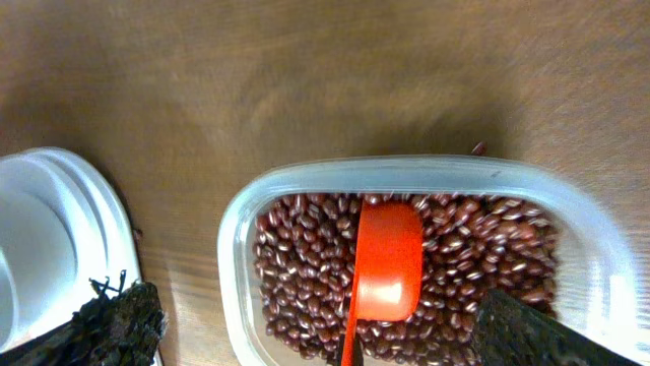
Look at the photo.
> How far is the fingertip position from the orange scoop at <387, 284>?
1.7 inches
